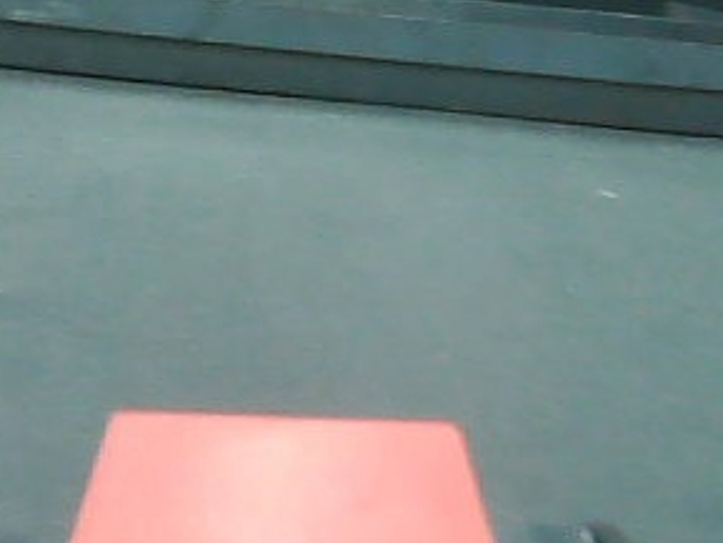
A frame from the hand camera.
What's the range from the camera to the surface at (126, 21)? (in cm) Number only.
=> 104.1
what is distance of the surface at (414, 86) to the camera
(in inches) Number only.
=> 42.5
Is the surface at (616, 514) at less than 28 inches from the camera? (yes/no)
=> Yes
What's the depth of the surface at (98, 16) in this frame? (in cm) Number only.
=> 103.7
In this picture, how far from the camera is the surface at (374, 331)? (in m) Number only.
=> 0.676
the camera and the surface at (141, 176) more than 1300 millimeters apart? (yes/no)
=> No
